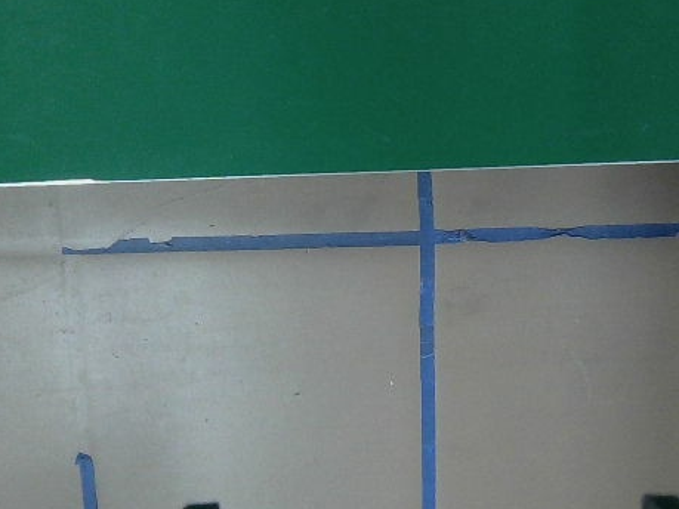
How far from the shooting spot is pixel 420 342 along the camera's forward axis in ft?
1.583

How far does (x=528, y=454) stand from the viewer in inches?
19.39

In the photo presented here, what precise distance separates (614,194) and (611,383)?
136 millimetres

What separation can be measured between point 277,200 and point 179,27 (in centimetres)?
13.1

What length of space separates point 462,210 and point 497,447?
0.175 metres

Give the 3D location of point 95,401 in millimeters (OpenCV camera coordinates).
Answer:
(-173, 105, 497)

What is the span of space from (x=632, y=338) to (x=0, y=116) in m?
0.427

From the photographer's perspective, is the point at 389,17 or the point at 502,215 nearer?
the point at 389,17

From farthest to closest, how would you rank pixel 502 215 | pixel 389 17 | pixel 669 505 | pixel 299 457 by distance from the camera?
pixel 299 457
pixel 502 215
pixel 389 17
pixel 669 505

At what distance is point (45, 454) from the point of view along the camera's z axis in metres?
0.504

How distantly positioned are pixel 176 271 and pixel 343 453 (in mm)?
176

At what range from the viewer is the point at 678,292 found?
471mm

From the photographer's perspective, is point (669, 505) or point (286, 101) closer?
point (669, 505)

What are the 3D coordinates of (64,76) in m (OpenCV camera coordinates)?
(-0.152, -0.099, 0.392)

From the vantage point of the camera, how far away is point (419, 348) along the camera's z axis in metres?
0.483

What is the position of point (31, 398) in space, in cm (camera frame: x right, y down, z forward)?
(-21.8, 10.2, 49.8)

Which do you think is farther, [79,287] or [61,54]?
[79,287]

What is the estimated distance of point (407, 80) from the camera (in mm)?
384

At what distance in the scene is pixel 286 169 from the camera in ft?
1.285

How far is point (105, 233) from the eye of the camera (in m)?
0.478

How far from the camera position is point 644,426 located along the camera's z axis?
0.487 meters

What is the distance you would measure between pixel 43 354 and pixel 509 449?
1.109ft

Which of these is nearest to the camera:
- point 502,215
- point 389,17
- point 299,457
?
point 389,17
